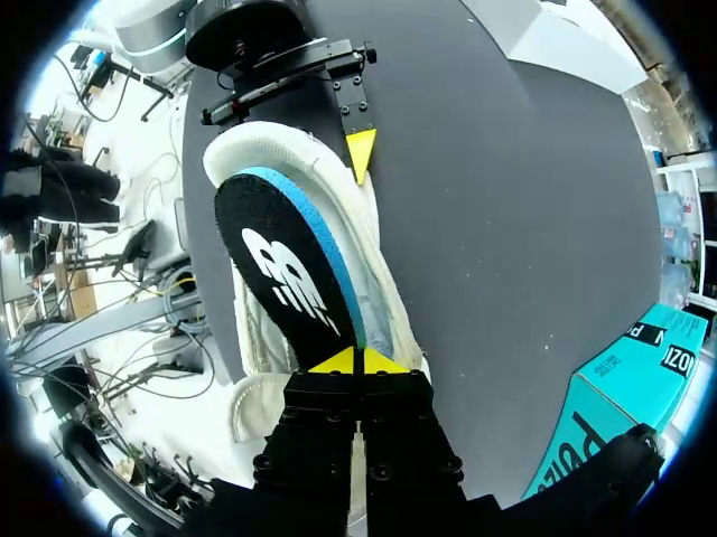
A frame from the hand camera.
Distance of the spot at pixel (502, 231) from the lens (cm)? 17.7 cm.
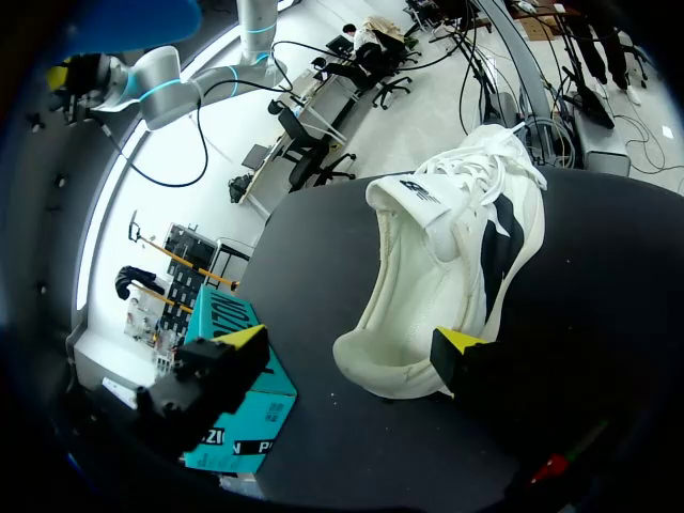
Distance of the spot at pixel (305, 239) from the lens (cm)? 51.9 cm.
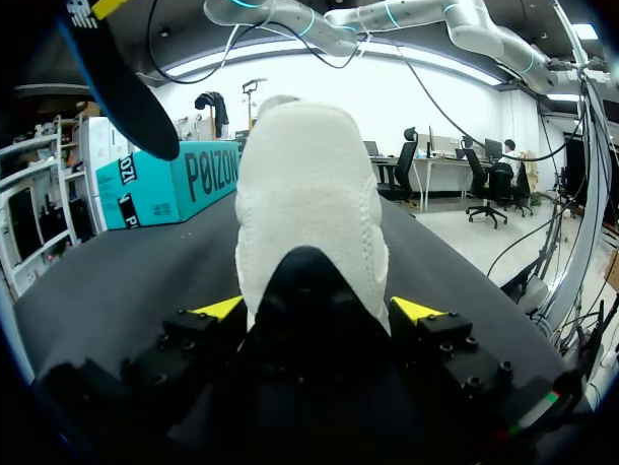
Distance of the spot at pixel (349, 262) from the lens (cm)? 6.4 cm.
